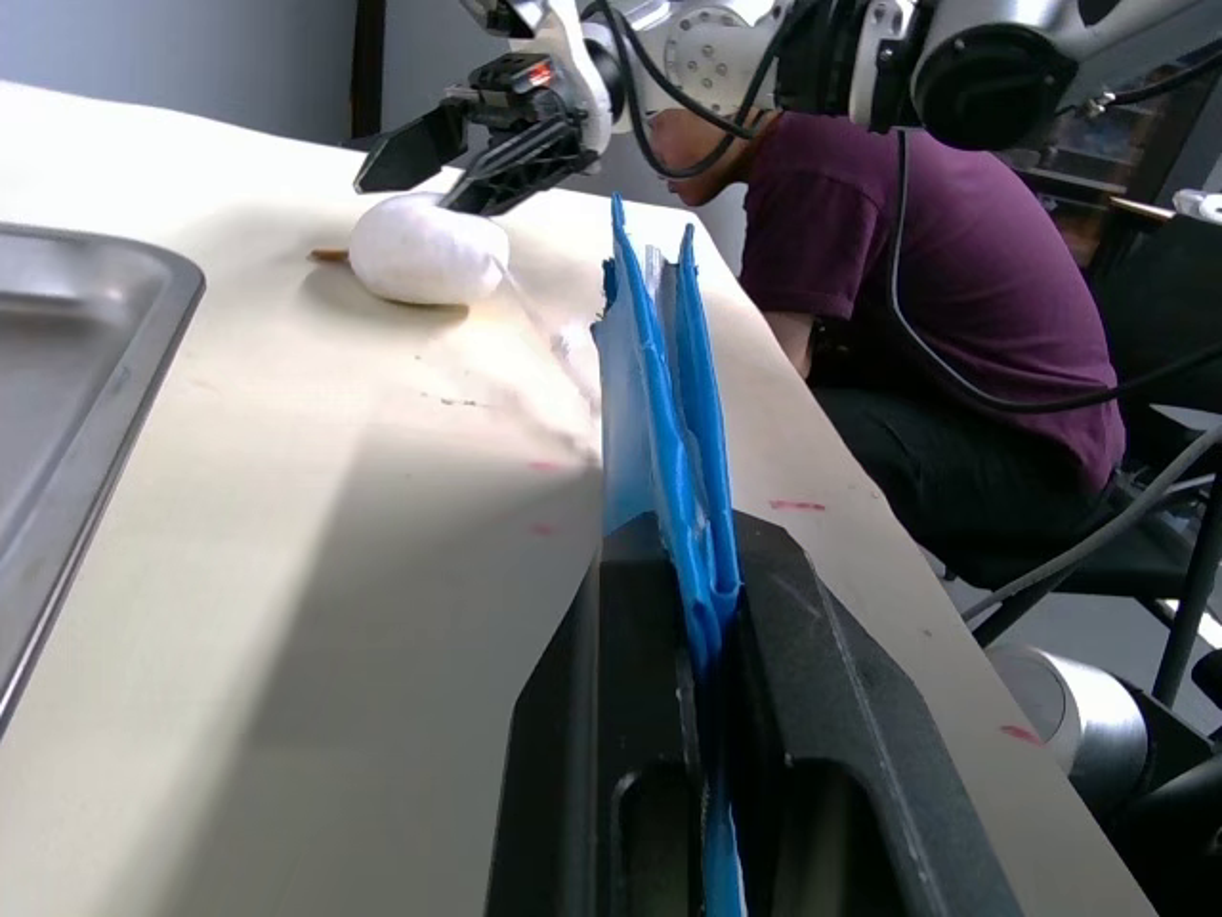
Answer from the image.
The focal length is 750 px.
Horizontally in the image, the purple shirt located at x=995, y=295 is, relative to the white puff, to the right.
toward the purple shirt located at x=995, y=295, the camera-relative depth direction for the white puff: farther
